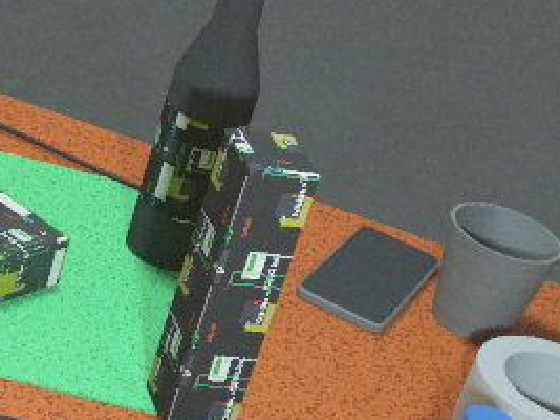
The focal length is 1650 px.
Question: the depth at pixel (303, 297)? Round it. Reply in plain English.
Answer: I'd say 1.18 m.

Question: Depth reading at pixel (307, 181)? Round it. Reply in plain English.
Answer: It's about 0.92 m away.

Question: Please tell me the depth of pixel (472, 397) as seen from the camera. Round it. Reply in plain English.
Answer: Around 1.07 m.

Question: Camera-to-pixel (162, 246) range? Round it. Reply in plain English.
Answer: It's about 1.15 m away.

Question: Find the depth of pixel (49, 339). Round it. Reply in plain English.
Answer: It's 1.03 m away.

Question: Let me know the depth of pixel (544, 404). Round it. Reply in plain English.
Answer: 1.13 m from the camera.

